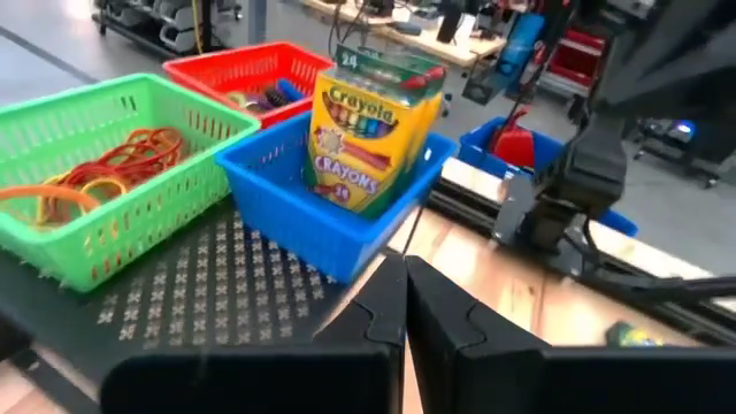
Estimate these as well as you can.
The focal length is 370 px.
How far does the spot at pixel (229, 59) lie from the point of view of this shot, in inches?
13.9 in

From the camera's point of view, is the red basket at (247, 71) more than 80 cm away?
no

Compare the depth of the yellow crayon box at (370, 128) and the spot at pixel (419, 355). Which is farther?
the yellow crayon box at (370, 128)

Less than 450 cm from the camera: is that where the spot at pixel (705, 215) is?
yes

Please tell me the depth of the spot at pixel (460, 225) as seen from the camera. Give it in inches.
21.4 in

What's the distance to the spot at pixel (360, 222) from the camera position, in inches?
11.4 in

